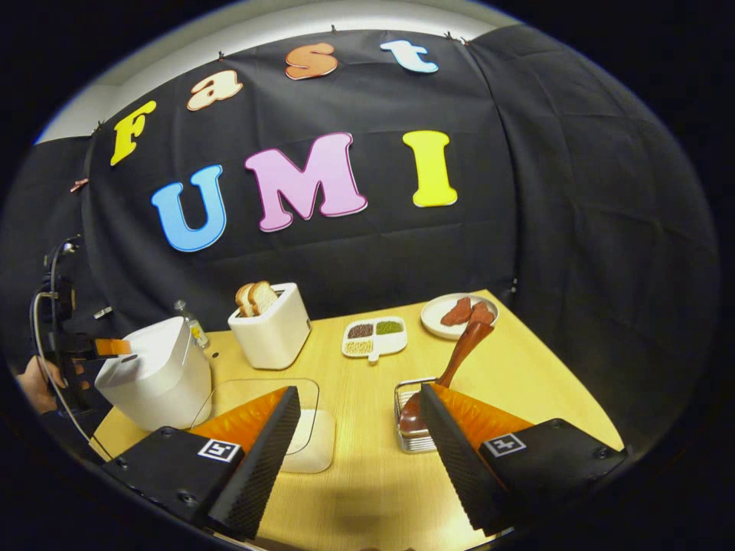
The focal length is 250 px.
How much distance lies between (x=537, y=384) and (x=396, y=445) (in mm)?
275

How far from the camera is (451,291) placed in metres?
0.891

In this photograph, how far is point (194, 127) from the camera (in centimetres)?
55.5

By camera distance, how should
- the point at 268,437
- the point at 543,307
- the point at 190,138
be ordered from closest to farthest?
the point at 268,437, the point at 190,138, the point at 543,307

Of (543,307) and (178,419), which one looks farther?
(543,307)

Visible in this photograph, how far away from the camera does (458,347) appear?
286 millimetres

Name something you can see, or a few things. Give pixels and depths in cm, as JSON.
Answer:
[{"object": "wooden spoon", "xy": [451, 367], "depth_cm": 28.9}, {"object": "chopstick holder", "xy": [418, 444], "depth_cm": 25.6}, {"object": "table", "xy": [540, 383], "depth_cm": 31.9}]

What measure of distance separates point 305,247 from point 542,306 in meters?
0.921

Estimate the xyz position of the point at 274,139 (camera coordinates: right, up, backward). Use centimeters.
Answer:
(-29.6, 50.6, -64.0)

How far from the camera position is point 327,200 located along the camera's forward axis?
73.3 centimetres

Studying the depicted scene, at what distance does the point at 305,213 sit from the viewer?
0.733 meters

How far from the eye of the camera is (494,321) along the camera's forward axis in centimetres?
51.6

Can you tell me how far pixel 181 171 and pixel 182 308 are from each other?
54.9cm

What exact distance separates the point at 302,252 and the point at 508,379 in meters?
0.695

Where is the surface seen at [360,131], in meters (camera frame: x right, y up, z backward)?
(-0.015, 0.545, -0.683)

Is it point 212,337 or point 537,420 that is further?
point 212,337

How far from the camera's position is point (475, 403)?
0.101 m

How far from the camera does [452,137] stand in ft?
2.384
